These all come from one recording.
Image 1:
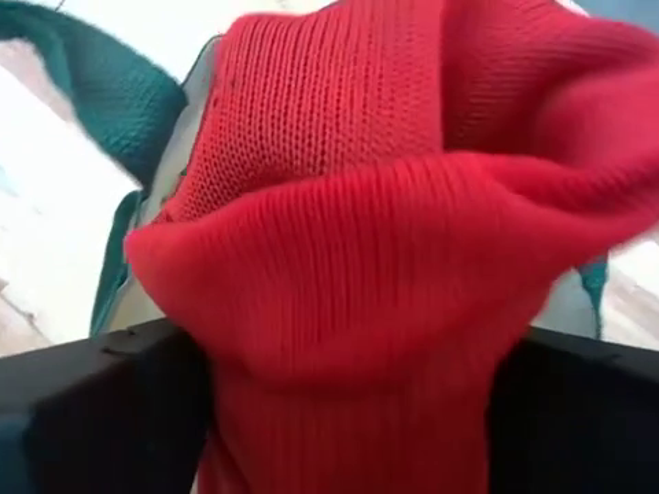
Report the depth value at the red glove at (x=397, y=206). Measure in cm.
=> about 6 cm
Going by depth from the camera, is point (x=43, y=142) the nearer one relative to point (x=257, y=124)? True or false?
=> false
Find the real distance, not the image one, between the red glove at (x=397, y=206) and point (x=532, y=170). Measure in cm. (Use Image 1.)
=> about 2 cm
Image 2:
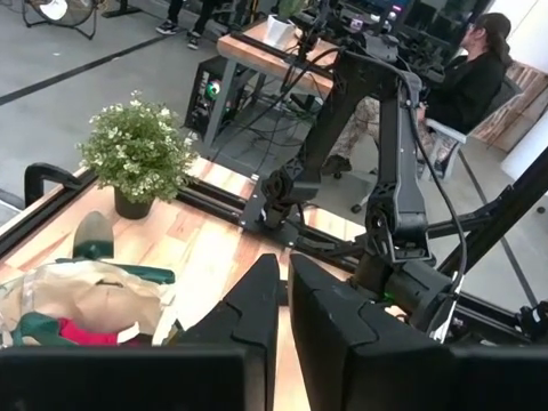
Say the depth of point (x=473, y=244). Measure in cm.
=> about 76 cm
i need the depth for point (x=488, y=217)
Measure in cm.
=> about 73 cm
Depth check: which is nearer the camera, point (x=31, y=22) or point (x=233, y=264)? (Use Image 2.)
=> point (x=233, y=264)
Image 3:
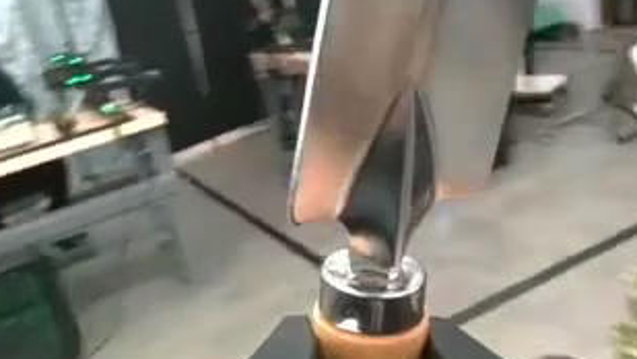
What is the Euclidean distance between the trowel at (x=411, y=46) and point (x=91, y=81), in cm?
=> about 315 cm
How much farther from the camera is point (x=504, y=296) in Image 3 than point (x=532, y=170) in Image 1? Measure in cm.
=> 269 cm
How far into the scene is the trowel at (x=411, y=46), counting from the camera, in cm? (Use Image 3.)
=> about 9 cm
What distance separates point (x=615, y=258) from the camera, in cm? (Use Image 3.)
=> about 290 cm
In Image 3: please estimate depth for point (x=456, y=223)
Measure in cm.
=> about 355 cm
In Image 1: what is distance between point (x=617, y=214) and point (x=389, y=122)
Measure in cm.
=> about 4 cm
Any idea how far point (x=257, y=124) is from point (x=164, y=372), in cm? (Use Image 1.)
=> about 4 cm
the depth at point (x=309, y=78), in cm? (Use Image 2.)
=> about 184 cm
